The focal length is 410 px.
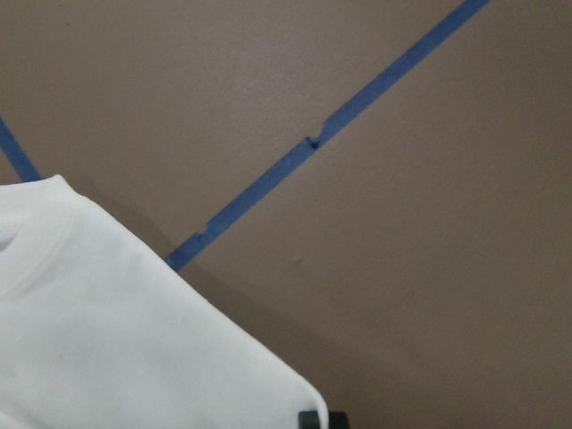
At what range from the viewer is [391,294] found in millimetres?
179

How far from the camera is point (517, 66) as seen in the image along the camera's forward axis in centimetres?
21.1

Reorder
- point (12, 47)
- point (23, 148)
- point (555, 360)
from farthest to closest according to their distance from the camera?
point (12, 47)
point (23, 148)
point (555, 360)

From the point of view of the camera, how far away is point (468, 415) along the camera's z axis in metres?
0.159

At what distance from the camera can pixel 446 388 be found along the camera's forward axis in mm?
164

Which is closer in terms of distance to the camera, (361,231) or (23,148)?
(361,231)

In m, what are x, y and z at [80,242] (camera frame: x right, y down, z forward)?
(-0.106, 0.015, 0.212)

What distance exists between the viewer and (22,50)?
274mm

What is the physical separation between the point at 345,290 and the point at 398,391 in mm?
46

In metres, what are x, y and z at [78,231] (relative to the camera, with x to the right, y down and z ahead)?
(-0.108, 0.009, 0.213)

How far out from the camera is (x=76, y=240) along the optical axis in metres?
0.212

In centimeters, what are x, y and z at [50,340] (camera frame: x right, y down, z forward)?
(-11.7, 6.3, 20.4)

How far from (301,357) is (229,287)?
4.6 cm

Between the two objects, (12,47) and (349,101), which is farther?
(12,47)

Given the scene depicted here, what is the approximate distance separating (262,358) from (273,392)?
1.4 cm

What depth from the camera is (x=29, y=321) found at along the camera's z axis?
208mm

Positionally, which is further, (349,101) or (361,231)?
(349,101)

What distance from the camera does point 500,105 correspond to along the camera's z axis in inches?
8.08

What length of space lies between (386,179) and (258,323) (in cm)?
9.0

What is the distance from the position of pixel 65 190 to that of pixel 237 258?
10.4 cm

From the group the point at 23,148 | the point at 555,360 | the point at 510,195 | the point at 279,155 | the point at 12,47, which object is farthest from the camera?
the point at 12,47

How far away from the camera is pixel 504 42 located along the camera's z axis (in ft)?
0.712

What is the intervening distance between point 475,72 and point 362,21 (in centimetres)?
6.9
